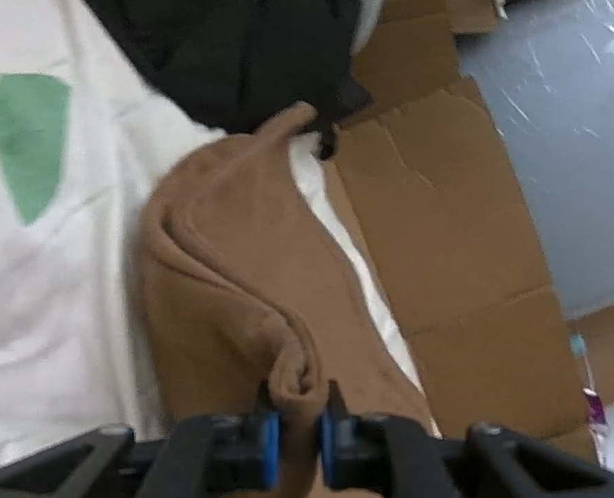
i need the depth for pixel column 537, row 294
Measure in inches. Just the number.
23.5

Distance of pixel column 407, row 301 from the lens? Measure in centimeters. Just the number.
65.7

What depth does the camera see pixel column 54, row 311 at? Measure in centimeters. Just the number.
17.7

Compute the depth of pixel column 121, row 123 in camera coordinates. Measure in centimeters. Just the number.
24.7

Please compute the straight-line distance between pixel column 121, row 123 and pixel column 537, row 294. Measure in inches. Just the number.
21.0

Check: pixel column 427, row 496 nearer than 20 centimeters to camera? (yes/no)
yes

